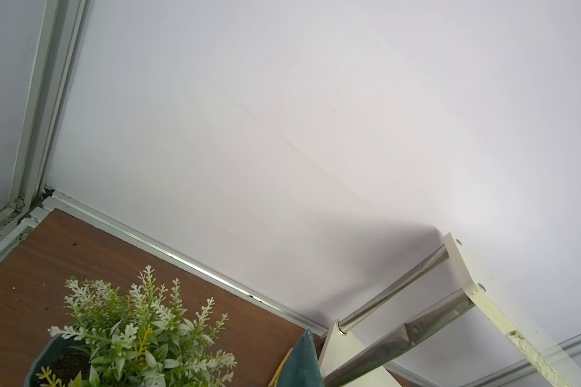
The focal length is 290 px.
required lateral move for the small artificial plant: left
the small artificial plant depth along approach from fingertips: 3.6 in
